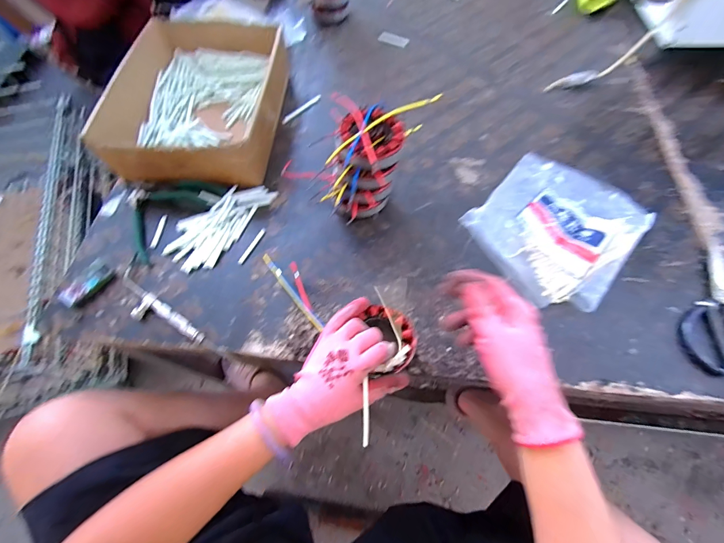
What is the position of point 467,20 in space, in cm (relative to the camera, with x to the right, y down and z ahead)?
(24.0, -57.4, 75.9)

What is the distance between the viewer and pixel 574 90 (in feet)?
2.082

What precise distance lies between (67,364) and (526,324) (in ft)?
2.949

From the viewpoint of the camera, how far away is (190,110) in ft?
2.010

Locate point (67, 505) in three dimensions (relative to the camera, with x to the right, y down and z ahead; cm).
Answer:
(-32.5, 25.9, 36.6)

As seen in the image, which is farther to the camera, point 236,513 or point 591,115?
point 591,115

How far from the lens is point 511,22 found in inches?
29.40

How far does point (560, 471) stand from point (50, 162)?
1269mm

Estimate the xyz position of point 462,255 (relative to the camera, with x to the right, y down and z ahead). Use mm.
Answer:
(146, -23, 483)

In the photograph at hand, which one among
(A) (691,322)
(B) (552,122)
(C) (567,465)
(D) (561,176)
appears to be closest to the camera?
(C) (567,465)

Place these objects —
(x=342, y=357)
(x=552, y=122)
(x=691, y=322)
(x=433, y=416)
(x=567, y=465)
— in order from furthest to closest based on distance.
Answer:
(x=433, y=416) > (x=552, y=122) > (x=691, y=322) > (x=342, y=357) > (x=567, y=465)

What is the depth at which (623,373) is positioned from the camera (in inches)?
15.75

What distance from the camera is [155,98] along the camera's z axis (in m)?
0.599

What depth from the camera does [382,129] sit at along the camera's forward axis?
45.6cm

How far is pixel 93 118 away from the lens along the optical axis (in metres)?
0.483

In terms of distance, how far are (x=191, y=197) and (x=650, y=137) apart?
2.551ft

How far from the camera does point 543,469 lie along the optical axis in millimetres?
276

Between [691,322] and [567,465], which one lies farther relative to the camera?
[691,322]

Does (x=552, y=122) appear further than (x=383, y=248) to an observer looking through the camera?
Yes

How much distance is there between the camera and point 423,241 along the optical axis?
49.6cm

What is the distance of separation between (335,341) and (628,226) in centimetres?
45.6

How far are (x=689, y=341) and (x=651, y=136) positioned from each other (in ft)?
1.233

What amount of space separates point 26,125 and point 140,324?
1.187 m
